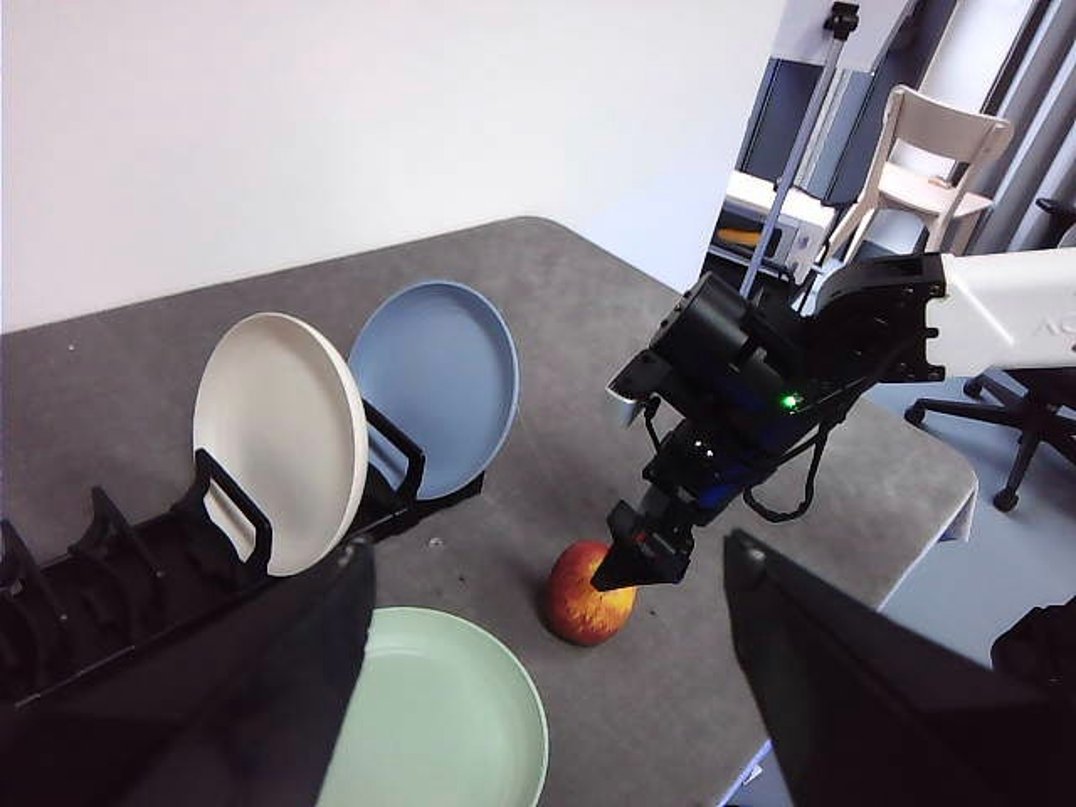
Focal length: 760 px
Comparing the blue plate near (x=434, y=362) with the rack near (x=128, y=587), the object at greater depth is the blue plate.
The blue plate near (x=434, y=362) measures 0.139 metres across.
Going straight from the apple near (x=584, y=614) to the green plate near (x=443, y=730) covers 0.134 metres.
